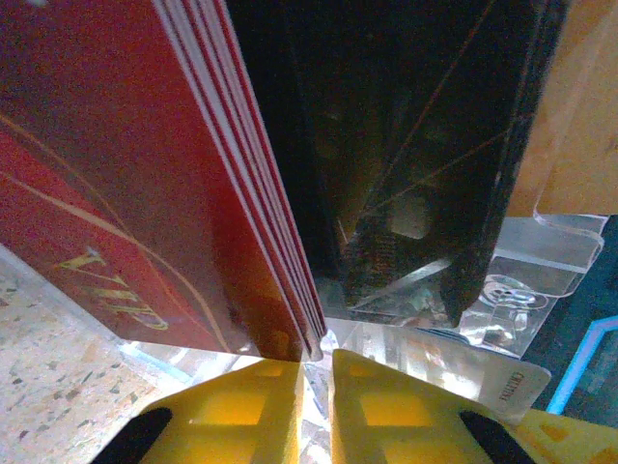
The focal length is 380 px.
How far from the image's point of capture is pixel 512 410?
104 mm

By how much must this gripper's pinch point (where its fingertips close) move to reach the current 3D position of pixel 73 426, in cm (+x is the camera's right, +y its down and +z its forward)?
(-6.4, 1.7, 0.5)

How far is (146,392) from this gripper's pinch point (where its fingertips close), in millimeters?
59

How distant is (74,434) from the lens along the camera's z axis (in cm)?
10.0

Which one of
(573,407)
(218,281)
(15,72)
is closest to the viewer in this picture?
(15,72)

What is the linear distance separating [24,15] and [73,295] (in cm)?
6.2

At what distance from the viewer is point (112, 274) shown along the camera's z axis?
0.070 m

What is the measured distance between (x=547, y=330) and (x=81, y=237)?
0.652m

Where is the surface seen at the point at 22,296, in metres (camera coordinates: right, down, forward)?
(-0.059, 0.013, 0.077)

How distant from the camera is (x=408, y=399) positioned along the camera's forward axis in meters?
0.069

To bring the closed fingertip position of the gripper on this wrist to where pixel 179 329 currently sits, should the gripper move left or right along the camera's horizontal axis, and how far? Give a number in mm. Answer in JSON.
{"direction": "left", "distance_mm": 30}

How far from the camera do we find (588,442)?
9.8cm

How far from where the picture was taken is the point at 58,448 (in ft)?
0.317

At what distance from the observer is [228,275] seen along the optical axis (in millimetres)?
61

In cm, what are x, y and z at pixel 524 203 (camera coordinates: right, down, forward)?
(5.0, -0.6, 8.6)

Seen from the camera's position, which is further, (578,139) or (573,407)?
(573,407)

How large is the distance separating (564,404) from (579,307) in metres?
0.155

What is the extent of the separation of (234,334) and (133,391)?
5.6 cm

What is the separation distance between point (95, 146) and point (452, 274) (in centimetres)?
6.1

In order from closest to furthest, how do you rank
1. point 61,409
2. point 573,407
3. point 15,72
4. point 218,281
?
point 15,72 < point 218,281 < point 61,409 < point 573,407

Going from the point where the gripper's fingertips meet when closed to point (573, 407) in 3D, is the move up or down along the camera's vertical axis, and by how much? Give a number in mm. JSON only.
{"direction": "down", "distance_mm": 228}

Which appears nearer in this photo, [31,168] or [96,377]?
[31,168]

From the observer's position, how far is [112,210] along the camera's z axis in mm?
54

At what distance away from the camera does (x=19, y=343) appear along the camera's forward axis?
3.14 inches

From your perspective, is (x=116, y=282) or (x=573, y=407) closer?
(x=116, y=282)

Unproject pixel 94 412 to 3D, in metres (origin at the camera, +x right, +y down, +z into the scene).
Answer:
(-0.059, 0.050, 0.102)

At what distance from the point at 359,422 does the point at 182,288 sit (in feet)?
0.124
